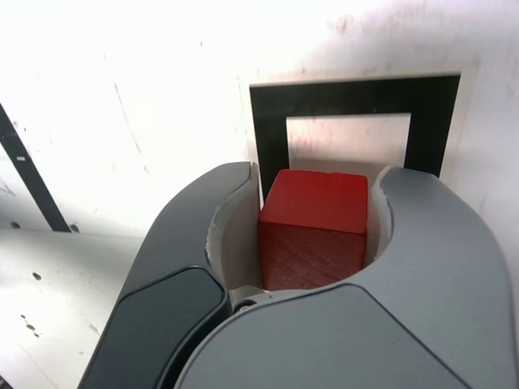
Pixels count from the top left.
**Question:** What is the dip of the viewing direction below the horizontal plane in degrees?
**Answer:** 55

